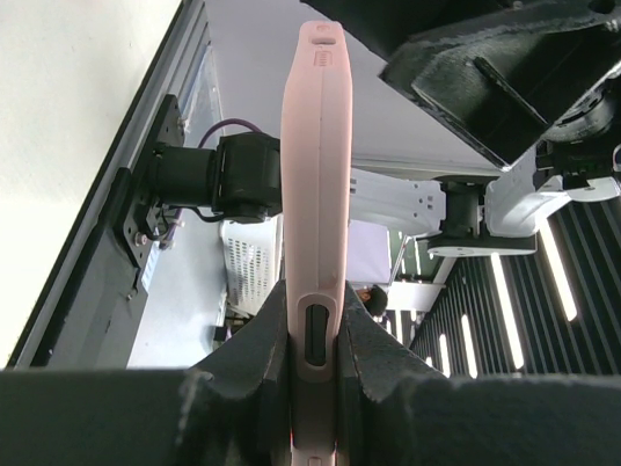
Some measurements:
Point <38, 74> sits 11.1 inches from the camera.
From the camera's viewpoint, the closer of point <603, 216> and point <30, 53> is point <30, 53>.
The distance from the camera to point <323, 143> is 3.2 inches.
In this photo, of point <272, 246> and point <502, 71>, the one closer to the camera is point <502, 71>.
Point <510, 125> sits 7.1 inches from the camera.
